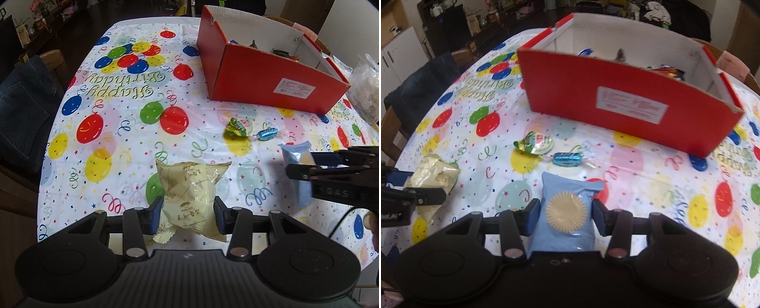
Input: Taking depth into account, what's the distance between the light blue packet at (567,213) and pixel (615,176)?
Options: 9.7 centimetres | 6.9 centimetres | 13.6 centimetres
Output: 9.7 centimetres
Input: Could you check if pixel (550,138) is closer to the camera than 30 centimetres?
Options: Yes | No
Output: Yes
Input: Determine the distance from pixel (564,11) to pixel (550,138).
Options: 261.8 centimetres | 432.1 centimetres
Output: 432.1 centimetres
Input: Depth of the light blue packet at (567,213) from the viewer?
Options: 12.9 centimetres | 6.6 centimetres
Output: 12.9 centimetres
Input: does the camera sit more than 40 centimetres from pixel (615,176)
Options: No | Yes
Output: No
